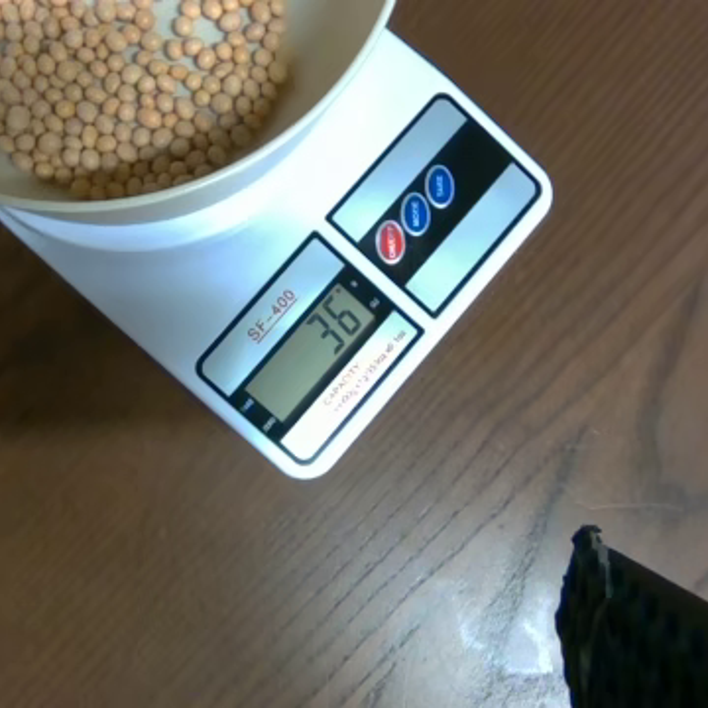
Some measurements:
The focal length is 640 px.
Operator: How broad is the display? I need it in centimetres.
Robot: 1.9 cm.
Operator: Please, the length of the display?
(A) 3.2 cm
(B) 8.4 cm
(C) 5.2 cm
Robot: C
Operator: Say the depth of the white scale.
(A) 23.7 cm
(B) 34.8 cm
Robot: A
